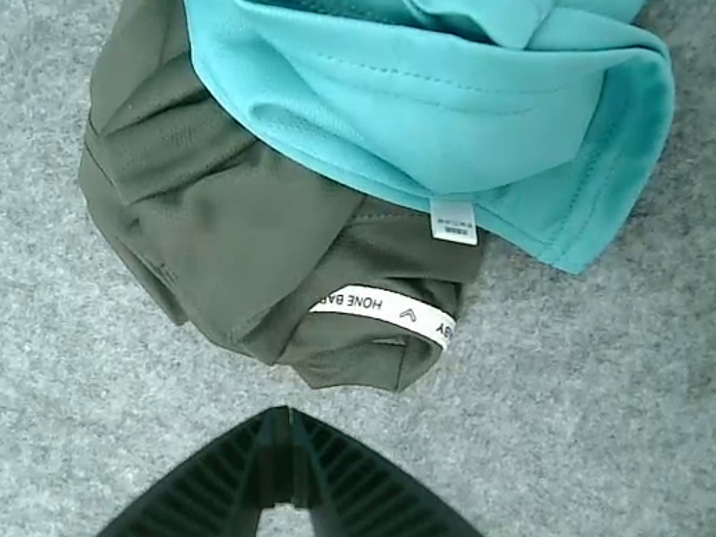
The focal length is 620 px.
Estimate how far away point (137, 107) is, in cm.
17.7
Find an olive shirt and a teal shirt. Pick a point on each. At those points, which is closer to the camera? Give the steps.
Olive shirt: at (245, 235), depth ≈ 18.5 cm
Teal shirt: at (438, 83), depth ≈ 15.0 cm
Depths: 15.0 < 18.5
Answer: teal shirt
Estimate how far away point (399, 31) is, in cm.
14.0
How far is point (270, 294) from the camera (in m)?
0.193
